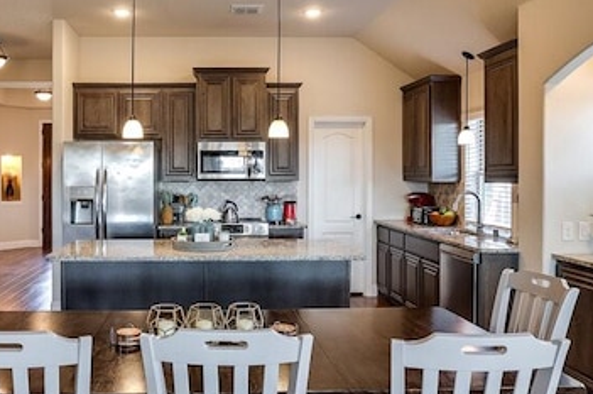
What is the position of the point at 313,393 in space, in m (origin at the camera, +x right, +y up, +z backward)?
(0.04, -0.56, -1.72)

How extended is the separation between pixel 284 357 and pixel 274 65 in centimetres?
567

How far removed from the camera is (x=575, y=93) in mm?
4126

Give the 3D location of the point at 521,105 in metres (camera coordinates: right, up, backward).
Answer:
(1.57, 0.64, -4.38)

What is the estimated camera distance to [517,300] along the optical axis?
263 cm

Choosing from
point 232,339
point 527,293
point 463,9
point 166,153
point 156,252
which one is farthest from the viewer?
point 166,153

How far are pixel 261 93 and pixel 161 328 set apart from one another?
460cm

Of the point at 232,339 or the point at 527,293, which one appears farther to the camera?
the point at 527,293

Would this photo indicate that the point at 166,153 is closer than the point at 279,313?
No

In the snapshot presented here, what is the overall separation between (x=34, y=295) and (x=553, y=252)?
5.65m

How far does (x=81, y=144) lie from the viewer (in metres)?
5.68

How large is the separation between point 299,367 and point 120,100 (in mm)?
5334

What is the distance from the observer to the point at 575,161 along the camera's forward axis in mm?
4137

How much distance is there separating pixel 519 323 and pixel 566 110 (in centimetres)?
206

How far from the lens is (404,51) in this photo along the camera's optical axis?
6.56m

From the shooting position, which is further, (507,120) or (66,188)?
(66,188)

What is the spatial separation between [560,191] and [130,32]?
458 cm

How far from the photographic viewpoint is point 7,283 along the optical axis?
7661mm

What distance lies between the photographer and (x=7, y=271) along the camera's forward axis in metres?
8.58

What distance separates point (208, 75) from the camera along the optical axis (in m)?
6.33

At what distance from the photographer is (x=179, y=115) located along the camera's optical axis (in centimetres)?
641

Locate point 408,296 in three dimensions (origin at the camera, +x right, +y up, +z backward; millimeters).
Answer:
(1121, -1019, -6240)

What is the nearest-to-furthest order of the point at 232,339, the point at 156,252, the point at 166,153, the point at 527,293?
the point at 232,339 < the point at 527,293 < the point at 156,252 < the point at 166,153
